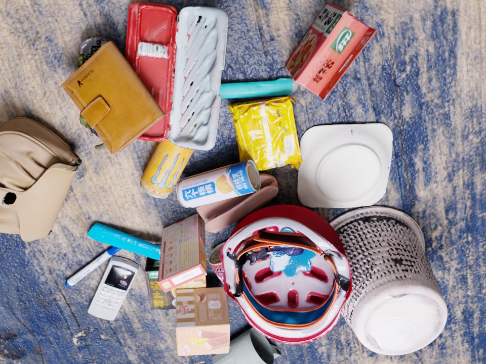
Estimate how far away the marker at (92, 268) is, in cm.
89.0
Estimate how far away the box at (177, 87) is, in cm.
68.3
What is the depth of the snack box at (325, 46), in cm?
66.4
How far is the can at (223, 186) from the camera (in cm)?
77.1
